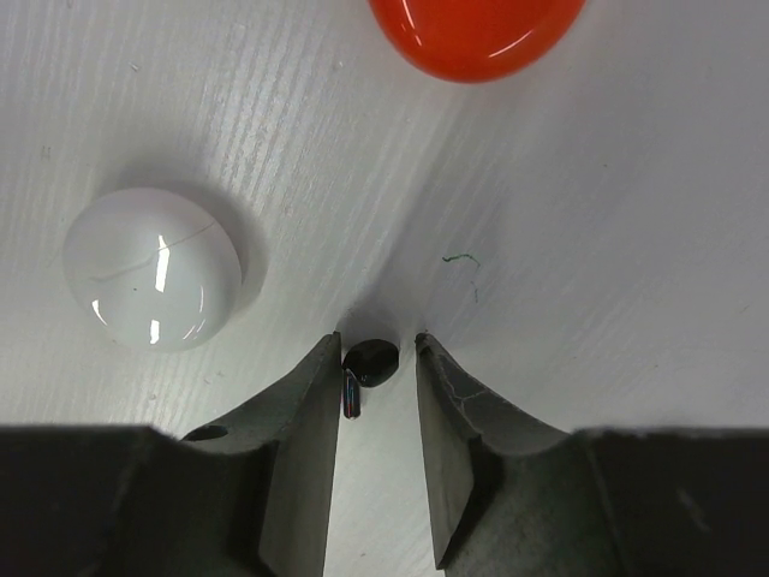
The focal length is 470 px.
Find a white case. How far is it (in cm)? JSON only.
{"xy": [150, 267], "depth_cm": 12.4}
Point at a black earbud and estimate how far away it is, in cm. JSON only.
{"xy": [370, 361], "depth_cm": 14.6}
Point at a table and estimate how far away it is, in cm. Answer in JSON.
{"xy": [625, 241], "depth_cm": 13.2}
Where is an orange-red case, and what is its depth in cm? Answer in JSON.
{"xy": [475, 30], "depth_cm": 9.7}
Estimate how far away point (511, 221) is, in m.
0.132
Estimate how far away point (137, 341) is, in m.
0.135
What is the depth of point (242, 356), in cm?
15.8
